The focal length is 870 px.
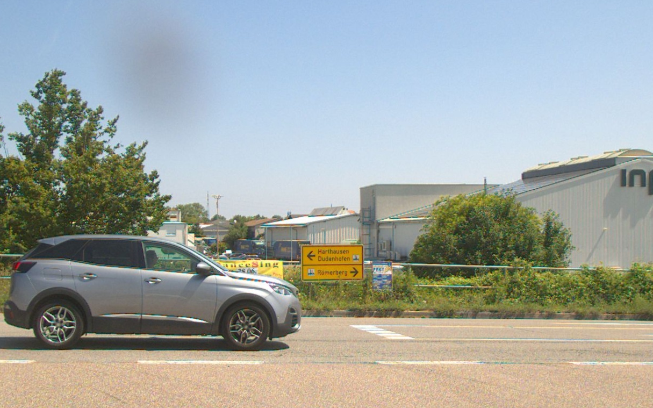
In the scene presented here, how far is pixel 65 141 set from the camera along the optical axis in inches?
1115

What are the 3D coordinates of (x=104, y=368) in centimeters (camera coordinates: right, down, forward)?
(-267, 188, 1032)

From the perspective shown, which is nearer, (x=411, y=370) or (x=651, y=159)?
(x=411, y=370)

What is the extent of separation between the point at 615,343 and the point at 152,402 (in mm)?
9809

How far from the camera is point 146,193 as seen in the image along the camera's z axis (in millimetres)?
27489

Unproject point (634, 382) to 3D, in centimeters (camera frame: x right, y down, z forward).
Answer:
(369, 204, 1037)

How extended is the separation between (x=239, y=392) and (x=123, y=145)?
2056cm

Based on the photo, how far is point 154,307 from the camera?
12.5 m

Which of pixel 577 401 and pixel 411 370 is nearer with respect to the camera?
pixel 577 401

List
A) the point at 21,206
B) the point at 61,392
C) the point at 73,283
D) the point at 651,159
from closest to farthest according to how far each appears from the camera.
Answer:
1. the point at 61,392
2. the point at 73,283
3. the point at 21,206
4. the point at 651,159

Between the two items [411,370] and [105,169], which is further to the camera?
[105,169]

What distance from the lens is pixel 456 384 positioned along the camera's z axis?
9.83 metres

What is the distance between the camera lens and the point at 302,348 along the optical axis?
13.2m

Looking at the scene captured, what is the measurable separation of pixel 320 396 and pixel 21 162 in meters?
22.8

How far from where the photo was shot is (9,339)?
12097mm

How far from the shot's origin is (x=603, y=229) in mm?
62075

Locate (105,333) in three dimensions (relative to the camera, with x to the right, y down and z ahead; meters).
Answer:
(-3.18, 1.77, 12.36)

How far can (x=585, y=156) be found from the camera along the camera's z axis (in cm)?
7162

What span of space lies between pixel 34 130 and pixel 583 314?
17.7m

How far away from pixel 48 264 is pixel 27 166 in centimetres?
1478

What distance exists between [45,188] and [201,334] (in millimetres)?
15216

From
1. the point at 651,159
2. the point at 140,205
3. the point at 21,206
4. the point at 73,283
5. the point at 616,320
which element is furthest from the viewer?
the point at 651,159

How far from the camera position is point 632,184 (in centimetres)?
6247
